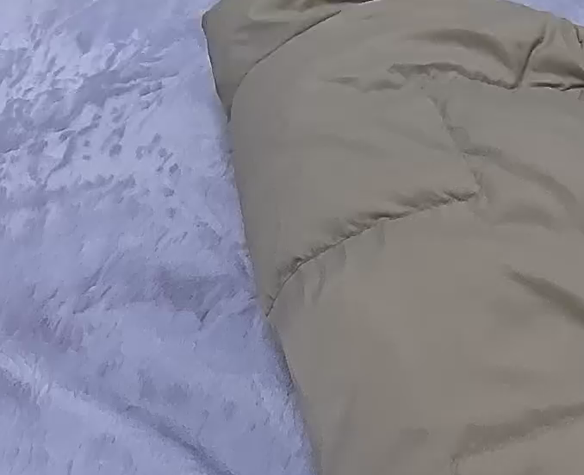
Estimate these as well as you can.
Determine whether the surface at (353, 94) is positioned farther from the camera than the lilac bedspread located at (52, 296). No
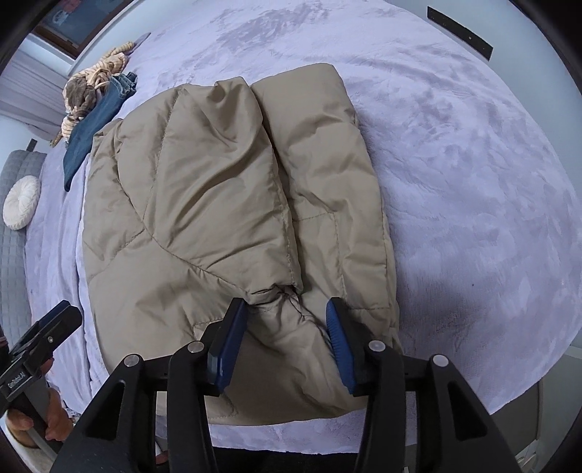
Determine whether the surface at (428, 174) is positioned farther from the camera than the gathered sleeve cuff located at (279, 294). Yes
